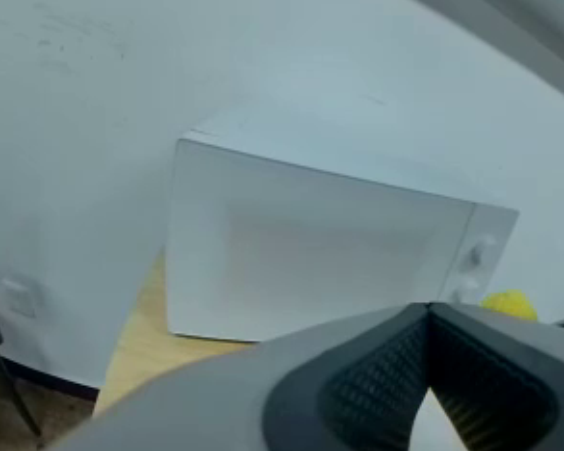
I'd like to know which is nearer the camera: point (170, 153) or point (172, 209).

point (172, 209)

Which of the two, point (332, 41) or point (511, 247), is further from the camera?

point (511, 247)

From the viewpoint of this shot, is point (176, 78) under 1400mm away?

yep

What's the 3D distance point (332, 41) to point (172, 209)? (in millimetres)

roughly 456mm

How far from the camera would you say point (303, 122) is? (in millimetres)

roughly 599mm

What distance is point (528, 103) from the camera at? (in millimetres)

roughly 565mm

